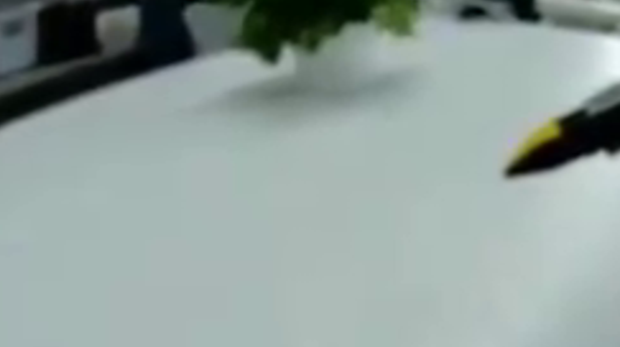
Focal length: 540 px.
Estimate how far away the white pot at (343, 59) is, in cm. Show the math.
Physical size: about 16.2 cm
Edges: (297, 78), (380, 43)
Size in the image = sqrt((380 - 297)^2 + (78 - 43)^2) = 90 px
Depth = focal length * physical size / size in the image = 540 * 16.2 / 90 = 97.2 cm
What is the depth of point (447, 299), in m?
0.407
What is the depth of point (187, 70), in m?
1.284
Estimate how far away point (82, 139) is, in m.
0.846
